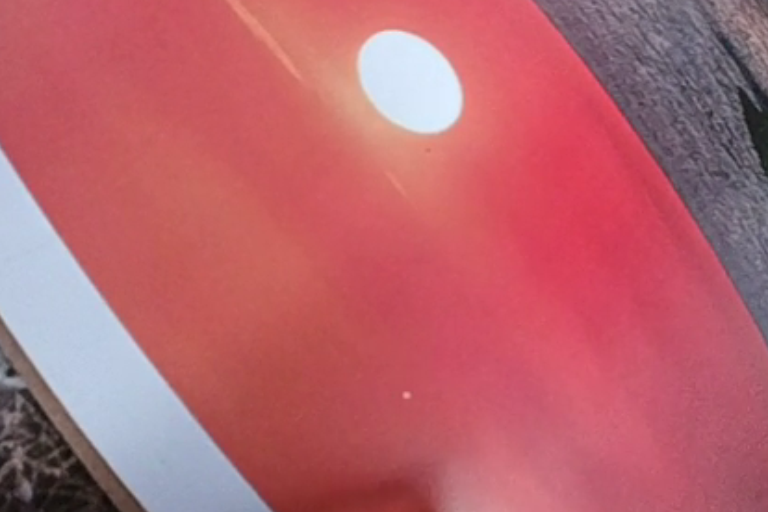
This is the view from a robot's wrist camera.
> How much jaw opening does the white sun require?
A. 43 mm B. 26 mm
B. 26 mm
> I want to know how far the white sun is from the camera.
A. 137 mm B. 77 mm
A. 137 mm
